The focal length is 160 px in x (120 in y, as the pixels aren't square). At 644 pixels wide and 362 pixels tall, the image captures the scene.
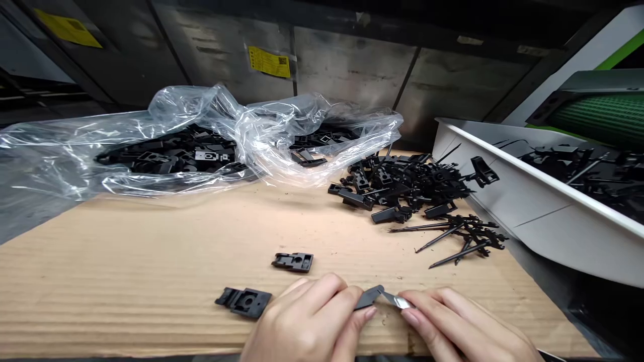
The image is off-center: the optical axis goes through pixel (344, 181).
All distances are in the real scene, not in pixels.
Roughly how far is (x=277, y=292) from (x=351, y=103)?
0.42m

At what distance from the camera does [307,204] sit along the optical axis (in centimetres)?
24.2

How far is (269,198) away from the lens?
0.24 meters

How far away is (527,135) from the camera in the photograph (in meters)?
0.46

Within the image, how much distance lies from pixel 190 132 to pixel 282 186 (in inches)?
9.84

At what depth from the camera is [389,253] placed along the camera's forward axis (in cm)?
19.3

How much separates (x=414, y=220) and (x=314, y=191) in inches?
6.57

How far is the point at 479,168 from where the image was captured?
0.778ft

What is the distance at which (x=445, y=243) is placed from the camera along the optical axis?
0.21 meters

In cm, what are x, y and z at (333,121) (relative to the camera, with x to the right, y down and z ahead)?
(-2.8, -20.0, 40.5)

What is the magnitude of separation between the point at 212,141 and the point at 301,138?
0.533 feet

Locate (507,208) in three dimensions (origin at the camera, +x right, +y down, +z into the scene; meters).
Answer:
(0.261, 0.059, 0.256)

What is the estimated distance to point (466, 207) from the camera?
28.7cm

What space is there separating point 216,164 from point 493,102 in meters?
0.66

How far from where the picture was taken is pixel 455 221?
23.0cm

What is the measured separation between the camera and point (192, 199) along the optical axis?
0.22m

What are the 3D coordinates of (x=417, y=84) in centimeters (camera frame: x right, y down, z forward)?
(17.9, -31.2, 38.9)
